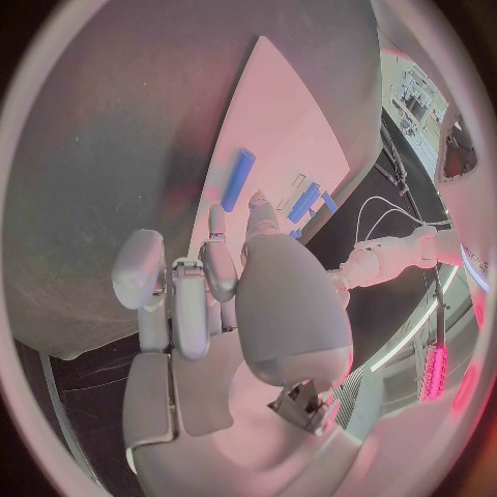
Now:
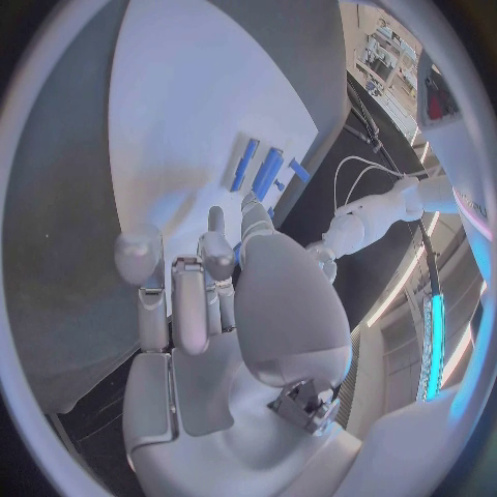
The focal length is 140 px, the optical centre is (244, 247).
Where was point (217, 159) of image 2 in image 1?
[274, 184]
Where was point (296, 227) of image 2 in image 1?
[318, 252]
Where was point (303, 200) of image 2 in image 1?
[327, 228]
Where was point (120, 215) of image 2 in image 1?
[202, 205]
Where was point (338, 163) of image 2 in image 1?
[364, 199]
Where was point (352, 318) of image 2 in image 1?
[358, 352]
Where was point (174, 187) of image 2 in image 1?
[242, 197]
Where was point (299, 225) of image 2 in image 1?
[320, 251]
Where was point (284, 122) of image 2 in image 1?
[324, 163]
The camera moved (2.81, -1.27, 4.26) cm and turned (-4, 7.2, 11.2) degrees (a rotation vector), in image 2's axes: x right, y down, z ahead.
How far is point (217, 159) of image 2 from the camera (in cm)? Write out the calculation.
In image 1: (274, 184)
Lens distortion: too large to triangulate
Depth by eye ≈ 12.3 cm
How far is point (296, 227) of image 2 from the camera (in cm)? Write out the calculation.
In image 1: (318, 252)
Lens distortion: too large to triangulate
Depth by eye ≈ 85.4 cm
